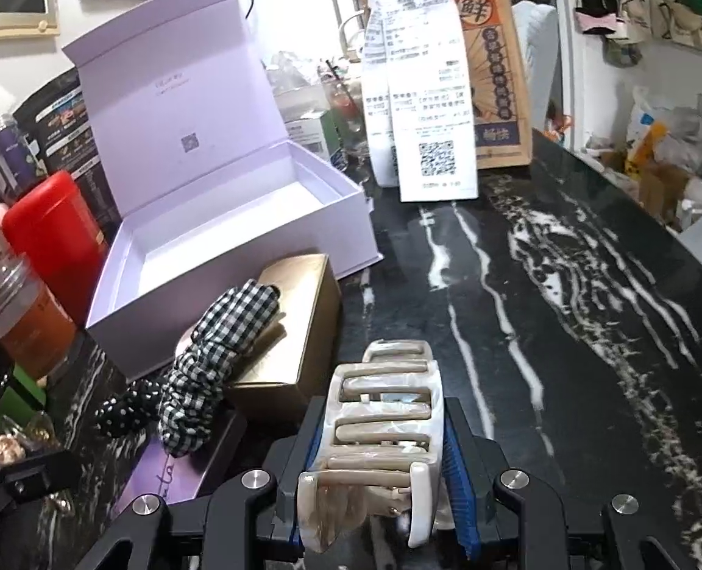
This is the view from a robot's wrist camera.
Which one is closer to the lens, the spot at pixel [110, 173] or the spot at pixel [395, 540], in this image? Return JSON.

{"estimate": "spot at pixel [395, 540]"}

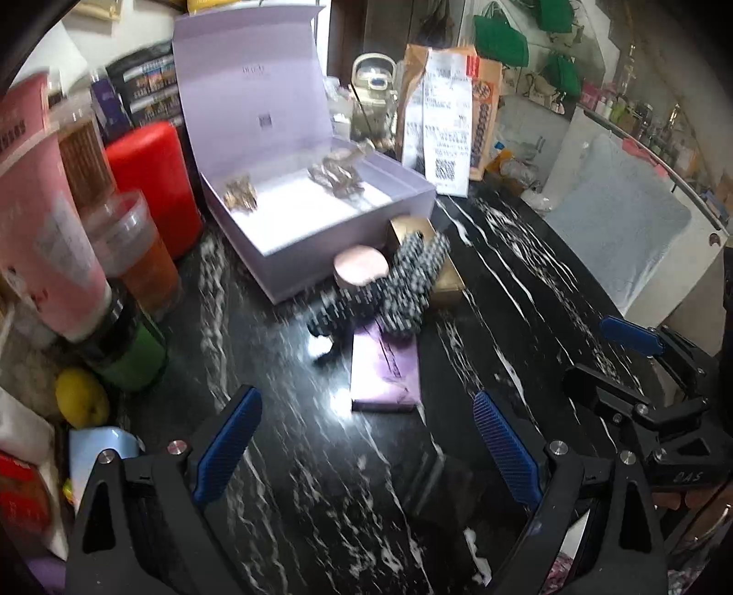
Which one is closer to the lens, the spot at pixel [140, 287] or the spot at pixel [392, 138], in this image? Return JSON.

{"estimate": "spot at pixel [140, 287]"}

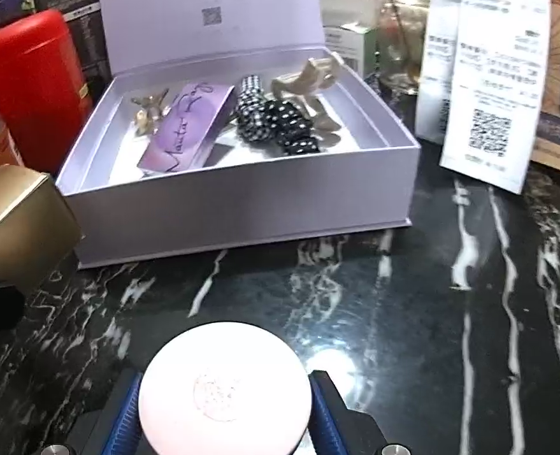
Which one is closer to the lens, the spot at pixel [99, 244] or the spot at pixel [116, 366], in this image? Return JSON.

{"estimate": "spot at pixel [116, 366]"}

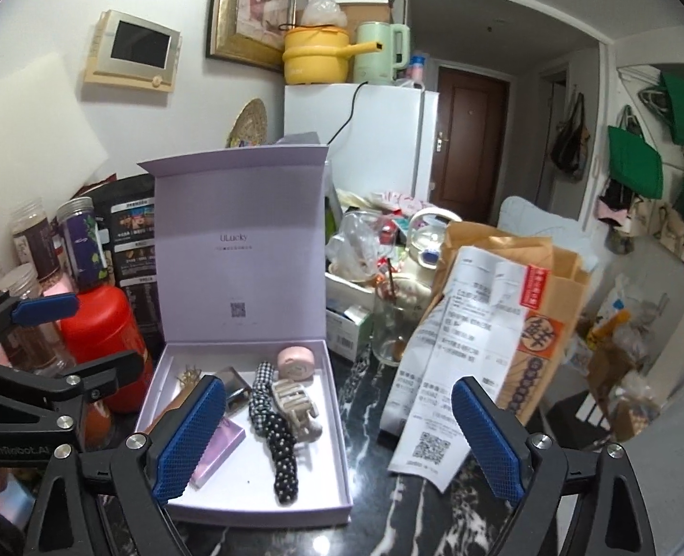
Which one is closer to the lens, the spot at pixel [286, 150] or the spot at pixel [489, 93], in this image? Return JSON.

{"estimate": "spot at pixel [286, 150]"}

